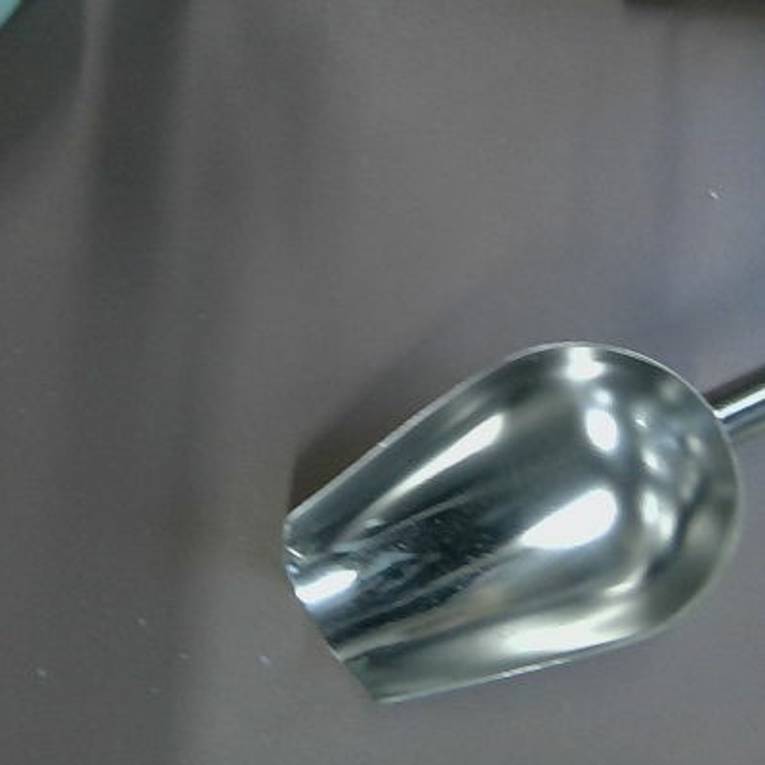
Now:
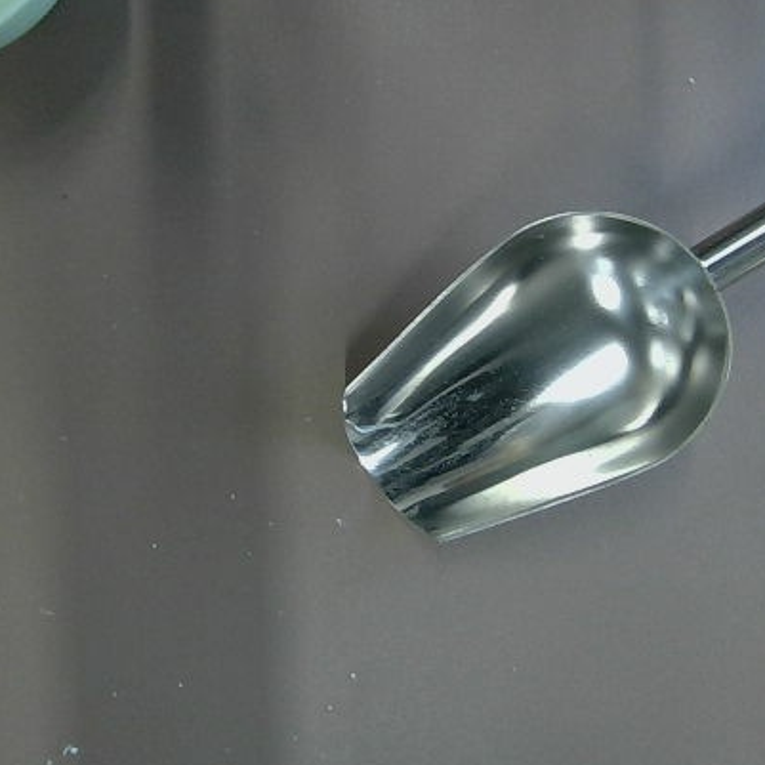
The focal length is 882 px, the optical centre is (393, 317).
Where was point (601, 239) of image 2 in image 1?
[602, 371]
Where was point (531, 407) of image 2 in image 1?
[506, 551]
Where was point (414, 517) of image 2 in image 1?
[356, 670]
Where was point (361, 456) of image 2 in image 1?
[299, 589]
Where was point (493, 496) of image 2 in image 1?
[450, 654]
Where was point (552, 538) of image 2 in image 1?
[510, 699]
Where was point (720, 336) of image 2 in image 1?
[727, 497]
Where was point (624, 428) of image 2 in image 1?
[607, 589]
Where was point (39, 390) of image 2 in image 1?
out of view
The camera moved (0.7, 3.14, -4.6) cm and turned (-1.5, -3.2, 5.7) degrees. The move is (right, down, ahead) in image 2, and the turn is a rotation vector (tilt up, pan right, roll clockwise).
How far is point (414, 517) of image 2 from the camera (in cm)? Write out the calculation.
Match in image 1: (356, 670)
Lens distortion: small
Without the rotation = (356, 670) rotated by (1.5, 3.2, -5.7) degrees = (439, 643)
Parallax in y = 643 − 517 = 126 px
Pixels from centre = 643 − 317 = 326 px
Depth = (focal length × move down − pixels from centre × move ahead) ÷ parallax = (882 × 3.14 − 326 × (-4.6)) ÷ 126 = (2769.48 − (-1499.6)) ÷ 126 = 4269.08 ÷ 126 = 33.9 cm
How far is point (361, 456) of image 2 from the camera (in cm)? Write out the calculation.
Match in image 1: (299, 589)
Lens distortion: small
Without the rotation = (299, 589) rotated by (1.5, 3.2, -5.7) degrees = (375, 568)
Parallax in y = 568 − 456 = 112 px
Pixels from centre = 568 − 317 = 251 px
Depth = (focal length × move down − pixels from centre × move ahead) ÷ parallax = (882 × 3.14 − 251 × (-4.6)) ÷ 112 = (2769.48 − (-1154.6)) ÷ 112 = 3924.08 ÷ 112 = 35.0 cm
